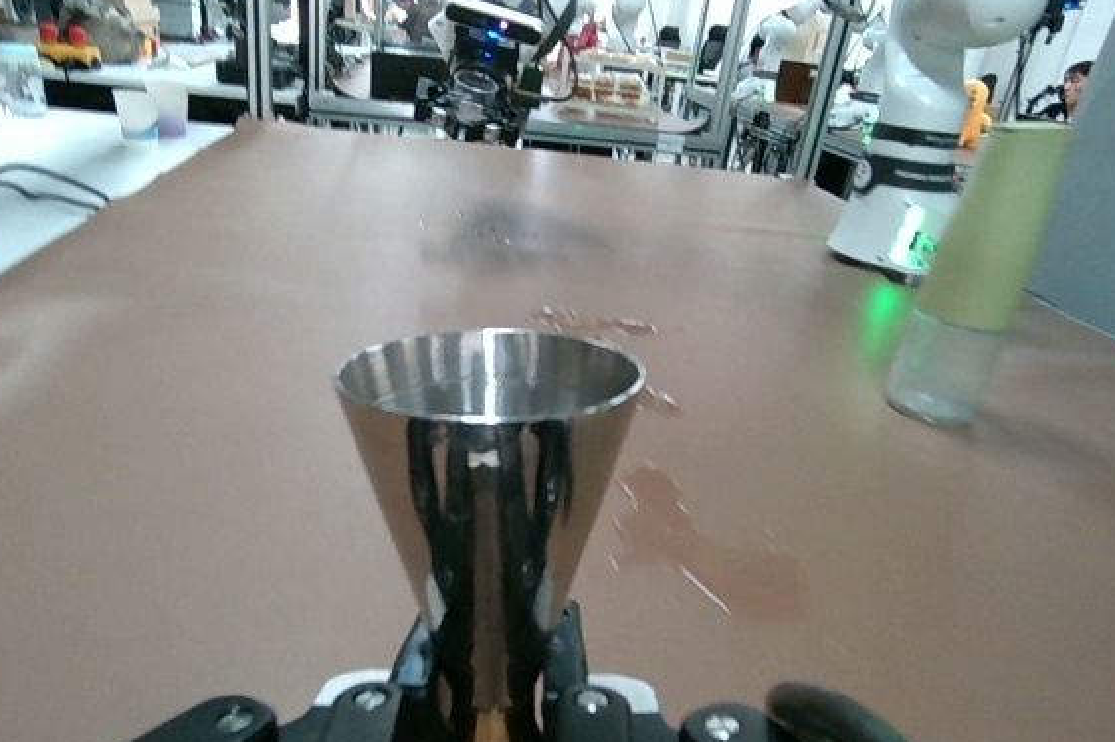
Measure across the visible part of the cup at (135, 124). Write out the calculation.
Physical span ≈ 8.1 cm
Edge pixels: (135, 92), (135, 143)
Apparent span = 143 - 92 = 51 px
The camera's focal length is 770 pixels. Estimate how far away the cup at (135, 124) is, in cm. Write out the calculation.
Depth = focal length * physical span / apparent span = 770 * 8.1 / 51 = 122.3 cm
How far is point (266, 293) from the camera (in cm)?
70.6
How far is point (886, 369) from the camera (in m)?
0.721
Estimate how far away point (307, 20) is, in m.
2.061
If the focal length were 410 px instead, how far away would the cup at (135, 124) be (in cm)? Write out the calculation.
Depth = focal length * physical span / apparent span = 410 * 8.1 / 51 = 65.1 cm
